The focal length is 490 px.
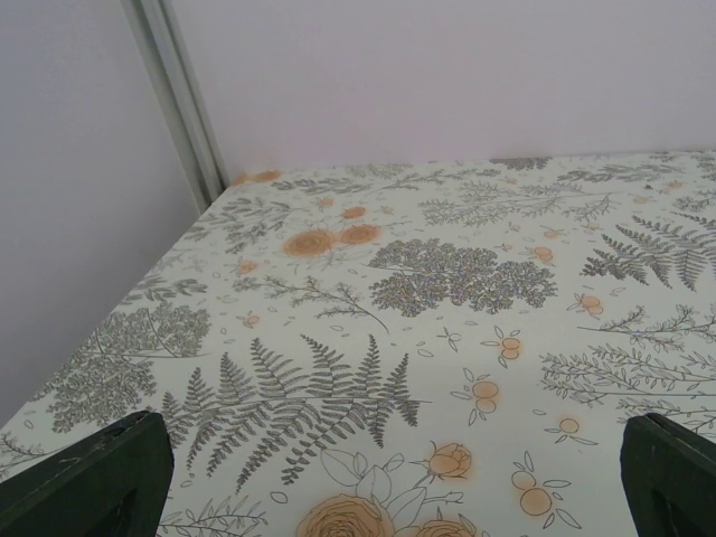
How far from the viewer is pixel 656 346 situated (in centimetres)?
24.7

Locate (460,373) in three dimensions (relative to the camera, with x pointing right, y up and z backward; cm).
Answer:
(5.5, -5.6, -25.5)

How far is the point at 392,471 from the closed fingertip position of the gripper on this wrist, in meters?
0.13

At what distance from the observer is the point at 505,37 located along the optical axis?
1.351 feet

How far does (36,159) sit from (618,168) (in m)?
0.46

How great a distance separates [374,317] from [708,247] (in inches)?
8.99

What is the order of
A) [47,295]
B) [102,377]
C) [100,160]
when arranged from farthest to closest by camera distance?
1. [100,160]
2. [47,295]
3. [102,377]

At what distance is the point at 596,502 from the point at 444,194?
0.29m

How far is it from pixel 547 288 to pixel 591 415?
0.322 ft

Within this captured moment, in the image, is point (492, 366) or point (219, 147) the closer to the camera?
point (492, 366)

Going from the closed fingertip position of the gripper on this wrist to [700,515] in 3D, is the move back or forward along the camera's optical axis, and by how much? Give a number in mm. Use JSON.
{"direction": "back", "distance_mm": 27}

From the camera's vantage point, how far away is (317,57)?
454mm

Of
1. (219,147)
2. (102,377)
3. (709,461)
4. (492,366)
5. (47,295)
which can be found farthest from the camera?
(219,147)

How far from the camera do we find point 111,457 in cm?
8.0

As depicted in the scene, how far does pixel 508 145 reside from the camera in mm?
466

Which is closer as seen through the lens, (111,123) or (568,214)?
(568,214)

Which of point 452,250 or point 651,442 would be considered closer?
point 651,442

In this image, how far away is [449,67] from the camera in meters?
0.44

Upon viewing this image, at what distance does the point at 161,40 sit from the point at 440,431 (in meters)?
0.42

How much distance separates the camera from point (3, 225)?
318mm

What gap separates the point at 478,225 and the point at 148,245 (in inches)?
11.59

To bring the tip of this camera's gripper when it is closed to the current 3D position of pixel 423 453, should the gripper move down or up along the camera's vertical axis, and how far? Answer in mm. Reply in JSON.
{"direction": "down", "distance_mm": 50}

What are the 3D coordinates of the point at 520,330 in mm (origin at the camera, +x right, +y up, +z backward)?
(94, -36, -274)

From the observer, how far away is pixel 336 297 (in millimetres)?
326

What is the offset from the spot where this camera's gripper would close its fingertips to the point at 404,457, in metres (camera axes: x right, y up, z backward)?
(0.014, -0.052, -0.124)

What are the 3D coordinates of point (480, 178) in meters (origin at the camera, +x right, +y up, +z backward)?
(0.114, 0.083, -0.442)

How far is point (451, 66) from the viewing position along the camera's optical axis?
43.5cm
